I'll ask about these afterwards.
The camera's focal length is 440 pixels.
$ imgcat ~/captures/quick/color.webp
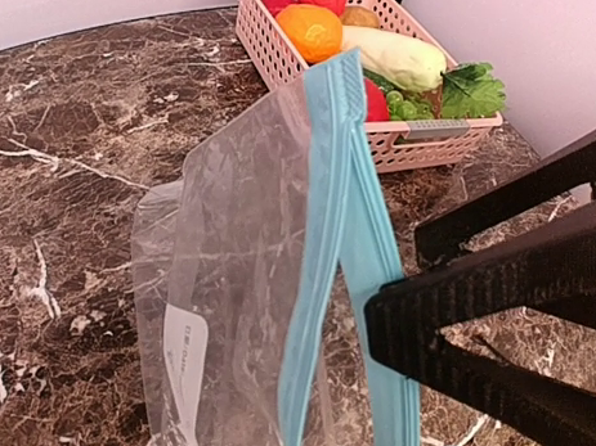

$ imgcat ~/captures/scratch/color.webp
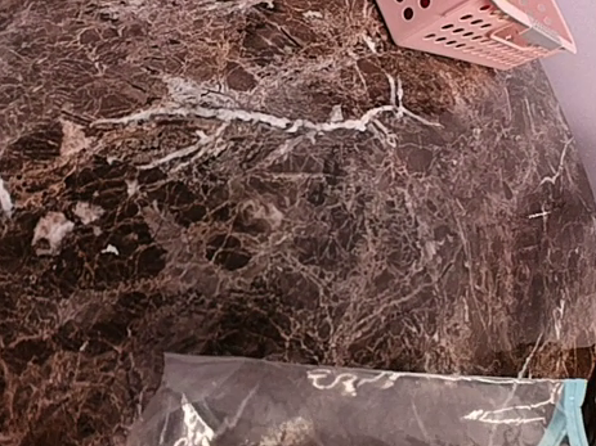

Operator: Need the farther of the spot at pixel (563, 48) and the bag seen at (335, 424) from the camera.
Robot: The spot at pixel (563, 48).
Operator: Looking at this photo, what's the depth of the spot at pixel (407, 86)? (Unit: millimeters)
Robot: 283 mm.
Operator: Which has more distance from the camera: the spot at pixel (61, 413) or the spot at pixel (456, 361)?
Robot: The spot at pixel (456, 361).
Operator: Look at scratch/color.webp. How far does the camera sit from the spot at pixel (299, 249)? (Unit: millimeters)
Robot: 197 mm.
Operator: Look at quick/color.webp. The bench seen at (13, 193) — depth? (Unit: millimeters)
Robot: 322 mm.
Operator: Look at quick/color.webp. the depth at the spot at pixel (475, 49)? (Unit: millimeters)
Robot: 680 mm.
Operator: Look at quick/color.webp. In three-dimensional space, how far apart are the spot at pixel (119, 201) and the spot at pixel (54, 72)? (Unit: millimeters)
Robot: 202 mm.
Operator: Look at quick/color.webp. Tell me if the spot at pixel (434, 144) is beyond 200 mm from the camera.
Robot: Yes.
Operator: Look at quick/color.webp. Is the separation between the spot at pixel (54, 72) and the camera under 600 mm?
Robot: Yes.
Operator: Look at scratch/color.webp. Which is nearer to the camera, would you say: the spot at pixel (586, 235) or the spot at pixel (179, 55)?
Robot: The spot at pixel (179, 55).
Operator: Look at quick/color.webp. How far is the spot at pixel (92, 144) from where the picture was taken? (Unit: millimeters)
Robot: 373 mm.
